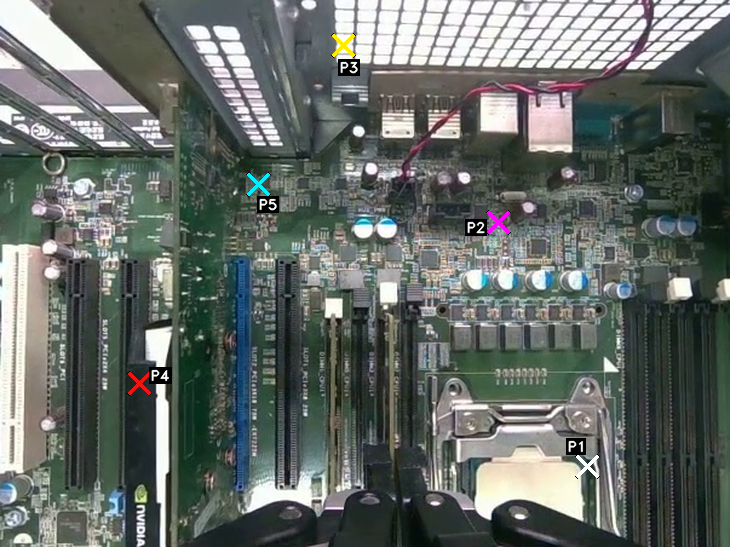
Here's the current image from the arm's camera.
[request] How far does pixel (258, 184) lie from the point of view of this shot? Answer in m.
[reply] 0.199 m
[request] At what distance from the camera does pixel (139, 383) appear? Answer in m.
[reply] 0.124 m
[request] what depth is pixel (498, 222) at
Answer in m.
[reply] 0.202 m
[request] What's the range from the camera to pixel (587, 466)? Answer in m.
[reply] 0.193 m
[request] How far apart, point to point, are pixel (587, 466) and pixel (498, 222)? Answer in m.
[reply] 0.107 m
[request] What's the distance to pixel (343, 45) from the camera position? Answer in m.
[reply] 0.151 m
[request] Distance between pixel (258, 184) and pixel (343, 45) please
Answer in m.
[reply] 0.070 m
